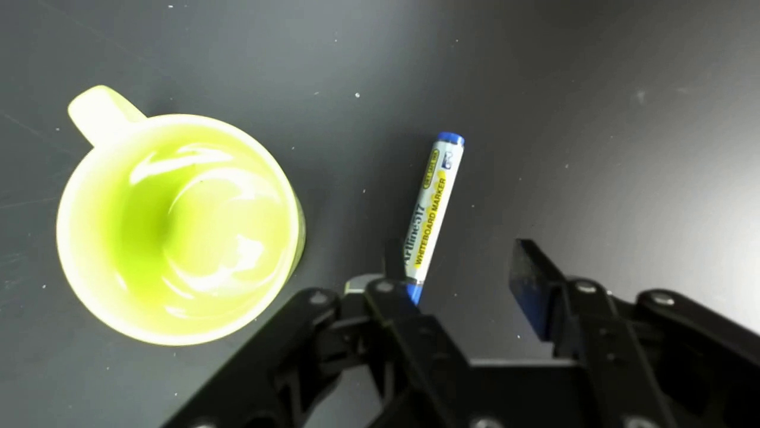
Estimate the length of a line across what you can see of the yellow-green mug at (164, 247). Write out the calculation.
Physical size: about 8.5 cm
Opposite edges: (137, 339), (204, 116)
Apparent size = sqrt((204 - 137)^2 + (339 - 116)^2) = 233 px
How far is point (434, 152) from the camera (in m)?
0.261
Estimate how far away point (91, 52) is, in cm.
25.4
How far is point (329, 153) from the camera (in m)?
0.269
